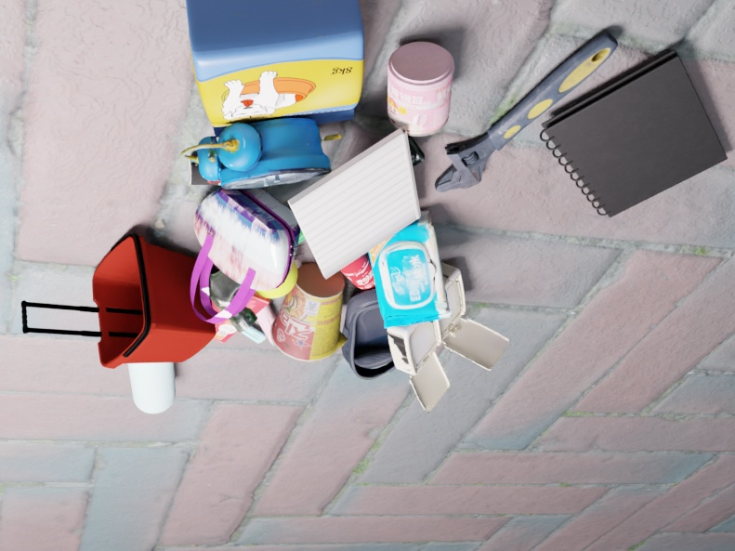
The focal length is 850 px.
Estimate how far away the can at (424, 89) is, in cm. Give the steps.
Edges: (420, 41), (420, 137)
Physical span ≈ 10.0 cm
Span in the image = 137 − 41 = 96 px
Depth = focal length × physical span / span in the image = 850 × 10.0 / 96 = 88.5 cm
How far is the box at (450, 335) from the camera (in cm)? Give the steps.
Edges: (442, 264), (503, 352)
Physical span ≈ 14.8 cm
Span in the image = √((503 − 442)² + (352 − 264)²) = 107 px
Depth = focal length × physical span / span in the image = 850 × 14.8 / 107 = 117.6 cm
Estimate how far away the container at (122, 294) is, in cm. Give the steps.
Edges: (22, 327), (215, 327)
Physical span ≈ 23.5 cm
Span in the image = 215 − 22 = 193 px
Depth = focal length × physical span / span in the image = 850 × 23.5 / 193 = 103.5 cm
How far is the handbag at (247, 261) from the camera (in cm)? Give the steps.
Edges: (222, 189), (222, 323)
Physical span ≈ 15.8 cm
Span in the image = 323 − 189 = 134 px
Depth = focal length × physical span / span in the image = 850 × 15.8 / 134 = 100.2 cm
